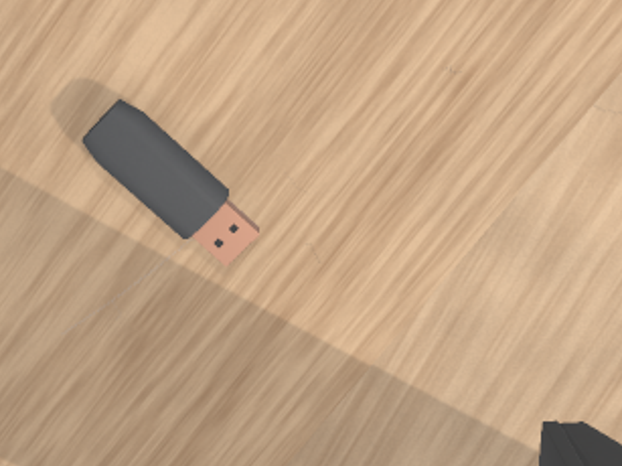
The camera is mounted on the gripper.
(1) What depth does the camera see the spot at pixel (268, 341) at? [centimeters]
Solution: Approximately 28.1 cm.
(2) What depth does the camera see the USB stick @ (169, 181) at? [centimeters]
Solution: Approximately 25.4 cm.
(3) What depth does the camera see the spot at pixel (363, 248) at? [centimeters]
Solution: Approximately 27.3 cm.
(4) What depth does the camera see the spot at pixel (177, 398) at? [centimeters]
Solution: Approximately 28.5 cm.
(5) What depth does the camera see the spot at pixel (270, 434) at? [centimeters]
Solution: Approximately 29.0 cm.
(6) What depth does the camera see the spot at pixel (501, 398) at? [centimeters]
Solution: Approximately 29.1 cm.
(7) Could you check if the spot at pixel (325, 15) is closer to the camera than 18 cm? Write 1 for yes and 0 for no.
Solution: 0
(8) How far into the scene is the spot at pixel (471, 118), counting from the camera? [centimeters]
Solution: The camera is 26.2 cm from the spot at pixel (471, 118).
